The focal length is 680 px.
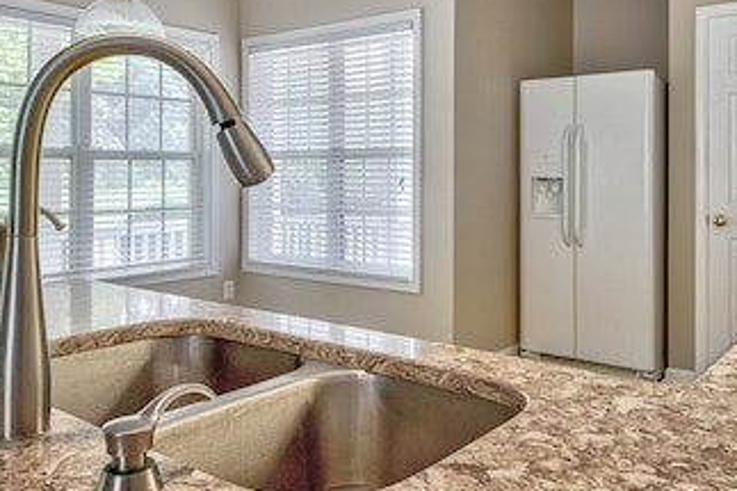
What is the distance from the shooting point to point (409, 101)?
3763 mm

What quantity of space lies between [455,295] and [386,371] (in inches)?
101

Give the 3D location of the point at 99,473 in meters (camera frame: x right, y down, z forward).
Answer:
(-0.27, 0.23, 0.75)

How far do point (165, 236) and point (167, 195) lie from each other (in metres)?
0.25

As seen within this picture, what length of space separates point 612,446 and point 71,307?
1.33m

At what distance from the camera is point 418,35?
3.63m

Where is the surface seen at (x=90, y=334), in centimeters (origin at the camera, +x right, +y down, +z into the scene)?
(-54, 16, 142)

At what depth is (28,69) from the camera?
145 inches

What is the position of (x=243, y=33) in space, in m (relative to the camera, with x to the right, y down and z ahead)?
(-0.84, -1.45, 4.58)

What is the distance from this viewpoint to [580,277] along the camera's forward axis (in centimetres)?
383

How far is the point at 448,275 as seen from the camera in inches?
144

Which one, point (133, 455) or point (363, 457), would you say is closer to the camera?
point (133, 455)

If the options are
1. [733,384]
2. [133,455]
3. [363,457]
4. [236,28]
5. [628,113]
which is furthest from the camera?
[236,28]

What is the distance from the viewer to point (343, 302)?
4.21 m

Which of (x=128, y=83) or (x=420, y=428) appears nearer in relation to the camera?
(x=420, y=428)

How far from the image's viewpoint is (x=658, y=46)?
4.31 m

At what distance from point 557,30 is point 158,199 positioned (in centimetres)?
283

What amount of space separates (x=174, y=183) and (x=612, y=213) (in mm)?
2665

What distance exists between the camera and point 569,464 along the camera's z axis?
2.32 ft

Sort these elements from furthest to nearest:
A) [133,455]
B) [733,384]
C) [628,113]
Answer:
1. [628,113]
2. [733,384]
3. [133,455]

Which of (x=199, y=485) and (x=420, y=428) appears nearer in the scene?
(x=199, y=485)

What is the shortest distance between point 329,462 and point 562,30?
4.08 m

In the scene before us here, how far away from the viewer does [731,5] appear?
321 cm
